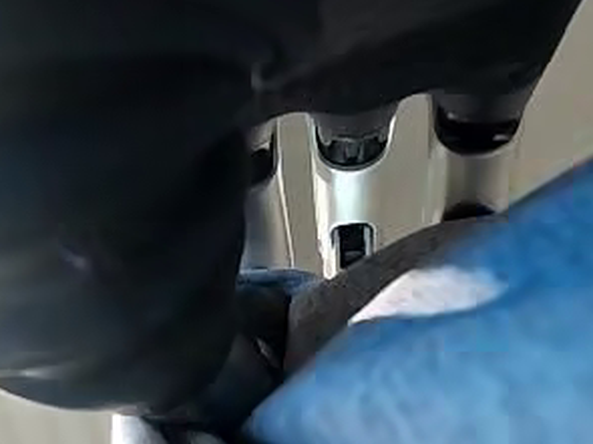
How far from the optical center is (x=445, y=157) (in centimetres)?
13.8

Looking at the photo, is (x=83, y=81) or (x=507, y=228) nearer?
(x=83, y=81)

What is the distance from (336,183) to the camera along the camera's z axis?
15.4cm

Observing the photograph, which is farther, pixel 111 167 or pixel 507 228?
pixel 507 228

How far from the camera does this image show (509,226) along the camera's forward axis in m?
0.092

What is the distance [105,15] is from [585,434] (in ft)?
0.212

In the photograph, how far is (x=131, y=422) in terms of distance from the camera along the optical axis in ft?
0.291

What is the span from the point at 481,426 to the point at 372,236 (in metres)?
0.093

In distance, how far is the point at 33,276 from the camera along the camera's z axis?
63 mm

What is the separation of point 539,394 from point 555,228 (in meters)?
0.025

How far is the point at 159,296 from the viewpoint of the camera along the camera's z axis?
0.238 feet

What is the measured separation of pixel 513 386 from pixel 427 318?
0.015 metres

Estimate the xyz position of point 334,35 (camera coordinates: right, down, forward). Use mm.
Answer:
(4, -18, 70)

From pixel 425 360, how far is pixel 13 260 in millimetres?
49

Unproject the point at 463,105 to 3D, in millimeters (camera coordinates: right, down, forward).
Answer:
(29, -20, 120)

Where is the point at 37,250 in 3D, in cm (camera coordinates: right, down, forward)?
(-2.5, 0.3, 6.0)

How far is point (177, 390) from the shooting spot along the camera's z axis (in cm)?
8.5

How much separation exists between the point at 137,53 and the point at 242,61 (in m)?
0.012

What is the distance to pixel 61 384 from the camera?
0.253 feet

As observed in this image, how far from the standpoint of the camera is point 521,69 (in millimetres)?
92
